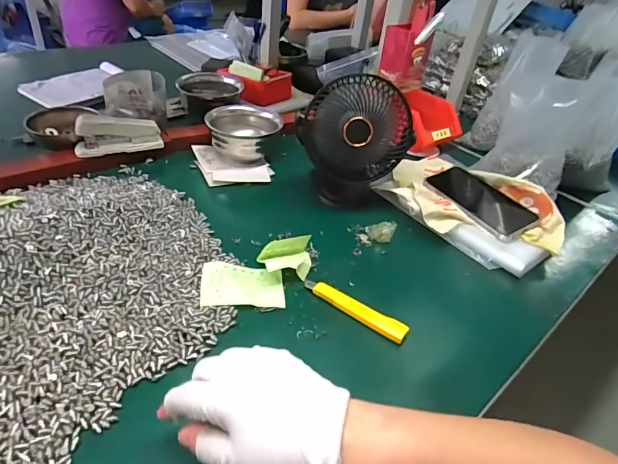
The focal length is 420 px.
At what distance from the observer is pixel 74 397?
35.6 centimetres

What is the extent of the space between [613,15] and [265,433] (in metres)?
1.75

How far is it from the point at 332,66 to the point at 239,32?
0.33 m

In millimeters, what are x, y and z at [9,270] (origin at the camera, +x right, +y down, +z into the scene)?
(-308, 39, 432)

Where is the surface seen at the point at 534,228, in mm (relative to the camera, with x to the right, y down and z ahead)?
(312, -5, 581)

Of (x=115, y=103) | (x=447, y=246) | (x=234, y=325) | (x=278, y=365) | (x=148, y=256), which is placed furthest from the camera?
(x=115, y=103)

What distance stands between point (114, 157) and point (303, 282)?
1.252ft

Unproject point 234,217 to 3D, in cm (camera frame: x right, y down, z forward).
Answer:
(-13.4, -2.5, 75.4)

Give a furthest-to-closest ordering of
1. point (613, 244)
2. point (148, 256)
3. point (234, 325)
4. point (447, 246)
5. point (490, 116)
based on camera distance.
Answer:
point (490, 116) > point (613, 244) > point (447, 246) > point (148, 256) > point (234, 325)

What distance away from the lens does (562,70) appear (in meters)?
1.40

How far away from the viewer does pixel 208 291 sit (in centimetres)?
46.6

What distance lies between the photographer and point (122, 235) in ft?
1.71

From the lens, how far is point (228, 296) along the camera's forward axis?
467 mm

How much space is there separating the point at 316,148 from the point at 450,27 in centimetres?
138.7

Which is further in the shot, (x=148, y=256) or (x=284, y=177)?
(x=284, y=177)

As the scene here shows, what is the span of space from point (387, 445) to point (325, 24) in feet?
5.07

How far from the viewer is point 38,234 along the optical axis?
1.520 ft

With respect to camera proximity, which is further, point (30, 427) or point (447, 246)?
point (447, 246)

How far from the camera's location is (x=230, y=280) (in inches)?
19.01

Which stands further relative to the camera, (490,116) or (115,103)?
(490,116)

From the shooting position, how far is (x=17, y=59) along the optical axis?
3.306 feet

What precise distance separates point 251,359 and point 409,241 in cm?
33.4

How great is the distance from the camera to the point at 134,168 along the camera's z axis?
0.67m
